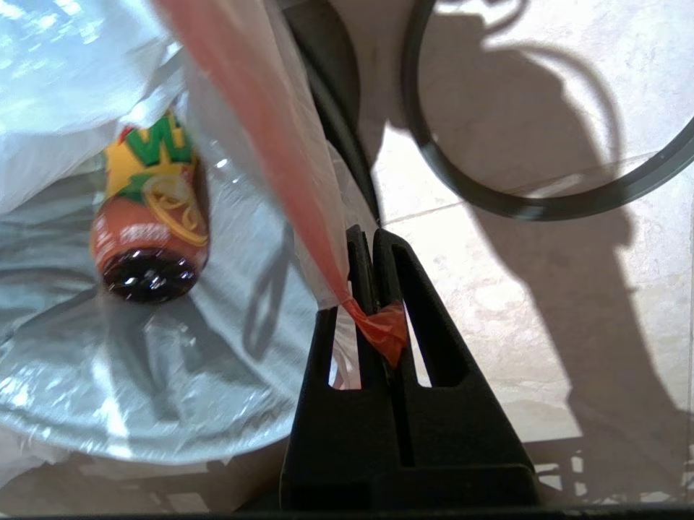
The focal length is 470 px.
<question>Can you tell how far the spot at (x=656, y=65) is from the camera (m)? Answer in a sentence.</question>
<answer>The spot at (x=656, y=65) sits about 0.357 m away.</answer>
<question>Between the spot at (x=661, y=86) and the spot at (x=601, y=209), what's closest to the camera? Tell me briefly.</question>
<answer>Should be the spot at (x=661, y=86).</answer>
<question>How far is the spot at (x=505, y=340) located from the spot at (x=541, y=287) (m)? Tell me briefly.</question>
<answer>Estimated: 0.079 m.</answer>
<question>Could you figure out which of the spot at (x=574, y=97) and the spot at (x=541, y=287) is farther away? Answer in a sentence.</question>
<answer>It's the spot at (x=541, y=287).</answer>
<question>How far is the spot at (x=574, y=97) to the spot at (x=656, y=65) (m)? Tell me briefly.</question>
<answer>approx 0.060 m</answer>
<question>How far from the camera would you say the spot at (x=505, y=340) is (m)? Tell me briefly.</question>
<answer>Around 0.526 m.</answer>
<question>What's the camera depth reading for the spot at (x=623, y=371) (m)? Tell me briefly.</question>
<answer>About 0.532 m.</answer>
